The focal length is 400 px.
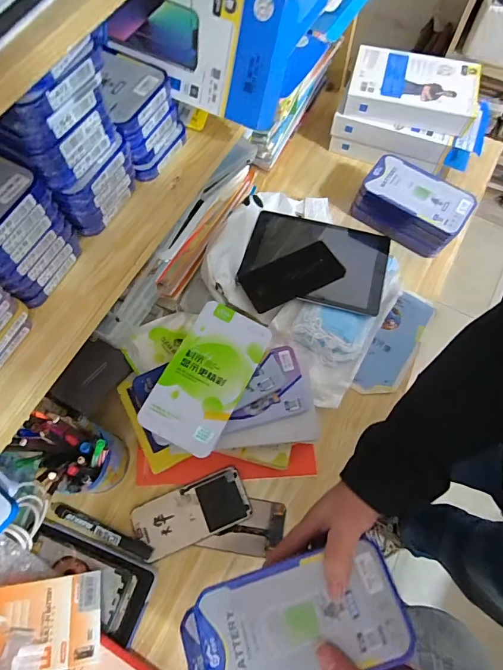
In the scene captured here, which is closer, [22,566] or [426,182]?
[22,566]

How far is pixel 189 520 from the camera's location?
22.34 inches

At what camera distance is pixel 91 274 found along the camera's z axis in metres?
0.444

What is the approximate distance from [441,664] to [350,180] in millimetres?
996

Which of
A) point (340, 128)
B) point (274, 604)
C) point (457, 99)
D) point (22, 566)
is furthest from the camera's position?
point (340, 128)

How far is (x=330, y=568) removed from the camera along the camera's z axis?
34.9 cm

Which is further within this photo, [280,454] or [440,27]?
[440,27]

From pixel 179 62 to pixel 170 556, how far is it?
621 millimetres

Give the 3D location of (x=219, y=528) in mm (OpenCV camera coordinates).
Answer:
(-45, 271, 563)

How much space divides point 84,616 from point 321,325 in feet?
1.648

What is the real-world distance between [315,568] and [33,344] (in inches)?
13.66

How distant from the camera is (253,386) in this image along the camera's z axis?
0.555 metres

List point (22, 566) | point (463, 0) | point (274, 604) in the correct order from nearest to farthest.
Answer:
point (274, 604), point (22, 566), point (463, 0)

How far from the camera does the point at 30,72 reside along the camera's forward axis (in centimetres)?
23.9

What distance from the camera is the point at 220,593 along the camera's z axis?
1.209 ft

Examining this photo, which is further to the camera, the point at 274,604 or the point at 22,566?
the point at 22,566

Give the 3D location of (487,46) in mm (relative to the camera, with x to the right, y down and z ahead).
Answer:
(715, -873, 1218)

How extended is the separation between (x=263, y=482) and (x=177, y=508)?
0.129m

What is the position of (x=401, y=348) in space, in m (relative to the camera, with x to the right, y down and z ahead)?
(0.248, 0.022, 0.668)

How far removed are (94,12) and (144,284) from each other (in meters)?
0.343

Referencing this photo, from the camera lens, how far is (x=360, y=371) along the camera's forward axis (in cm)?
66.0

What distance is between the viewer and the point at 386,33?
168.0 centimetres

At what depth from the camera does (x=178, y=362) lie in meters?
0.535
